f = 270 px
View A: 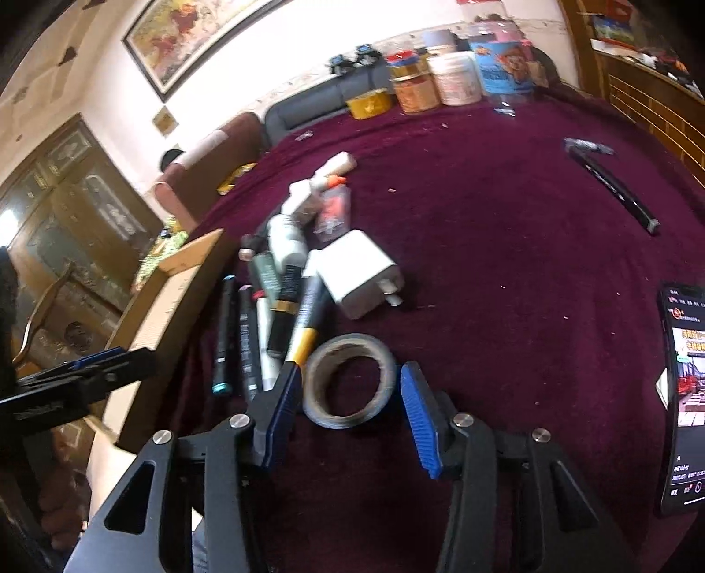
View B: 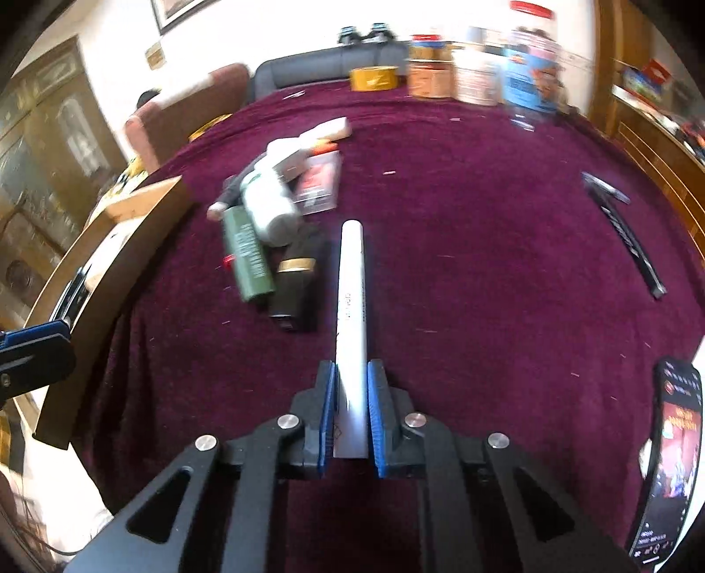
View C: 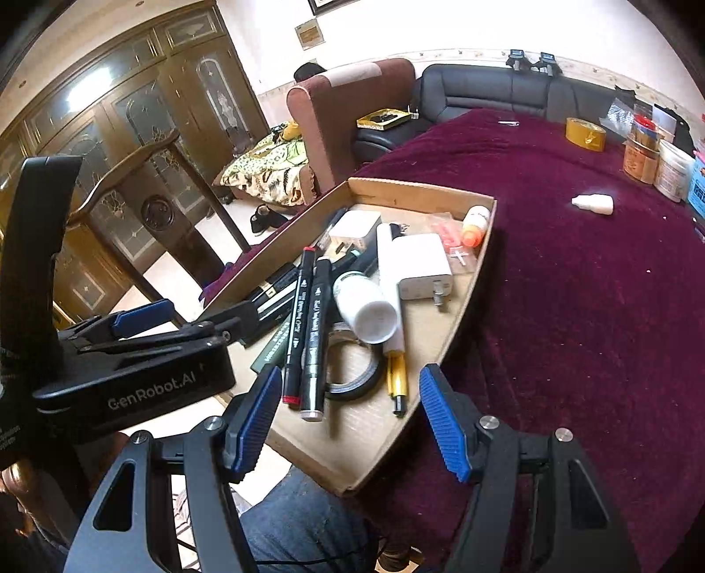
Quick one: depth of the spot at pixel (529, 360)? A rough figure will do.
173 millimeters
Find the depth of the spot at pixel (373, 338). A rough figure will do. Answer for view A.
155 millimeters
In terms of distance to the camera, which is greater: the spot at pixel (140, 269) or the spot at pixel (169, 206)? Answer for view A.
the spot at pixel (140, 269)
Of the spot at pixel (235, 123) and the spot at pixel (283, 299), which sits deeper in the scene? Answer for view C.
the spot at pixel (235, 123)
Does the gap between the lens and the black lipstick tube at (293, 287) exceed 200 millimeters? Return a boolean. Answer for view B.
false
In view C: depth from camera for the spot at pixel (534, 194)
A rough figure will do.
299 millimeters
